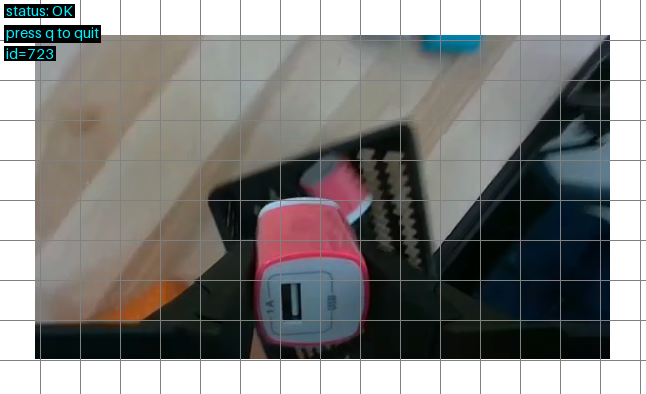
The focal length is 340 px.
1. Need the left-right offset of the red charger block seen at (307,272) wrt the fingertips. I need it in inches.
0.1 inches to the left
